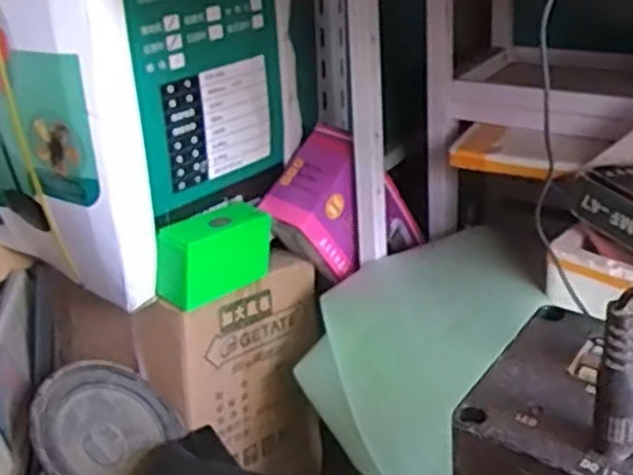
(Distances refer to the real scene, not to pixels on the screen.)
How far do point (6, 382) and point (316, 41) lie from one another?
0.654m

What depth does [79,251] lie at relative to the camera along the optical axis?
1.044 m

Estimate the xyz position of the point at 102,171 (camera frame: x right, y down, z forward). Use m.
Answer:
(-0.261, -0.081, 0.904)

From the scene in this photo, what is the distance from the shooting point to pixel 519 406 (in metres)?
0.161

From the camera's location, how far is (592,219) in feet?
2.896

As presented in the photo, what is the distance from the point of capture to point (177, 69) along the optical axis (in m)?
0.918

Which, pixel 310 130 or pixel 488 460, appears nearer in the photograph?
pixel 488 460

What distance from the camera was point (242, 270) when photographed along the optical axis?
1060 mm

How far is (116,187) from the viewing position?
0.918 metres

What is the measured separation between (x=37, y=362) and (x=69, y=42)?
442mm

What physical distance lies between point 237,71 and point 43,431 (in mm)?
518

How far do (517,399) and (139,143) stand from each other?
0.807 meters

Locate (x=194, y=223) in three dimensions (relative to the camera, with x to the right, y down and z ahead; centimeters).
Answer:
(-16.6, -1.9, 101.8)

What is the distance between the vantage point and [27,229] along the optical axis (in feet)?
3.731

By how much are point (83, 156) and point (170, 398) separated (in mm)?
362

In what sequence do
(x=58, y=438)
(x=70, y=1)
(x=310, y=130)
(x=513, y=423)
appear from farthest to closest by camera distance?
(x=310, y=130) > (x=58, y=438) > (x=70, y=1) > (x=513, y=423)

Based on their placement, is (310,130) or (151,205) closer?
(151,205)

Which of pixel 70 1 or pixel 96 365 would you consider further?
pixel 96 365

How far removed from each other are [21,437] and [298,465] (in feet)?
1.443

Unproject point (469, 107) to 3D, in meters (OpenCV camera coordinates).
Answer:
(0.247, -0.210, 1.215)

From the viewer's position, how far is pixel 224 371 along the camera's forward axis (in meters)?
1.064

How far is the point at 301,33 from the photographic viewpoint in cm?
108.8

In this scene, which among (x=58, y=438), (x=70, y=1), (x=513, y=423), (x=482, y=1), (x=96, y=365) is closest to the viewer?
(x=513, y=423)
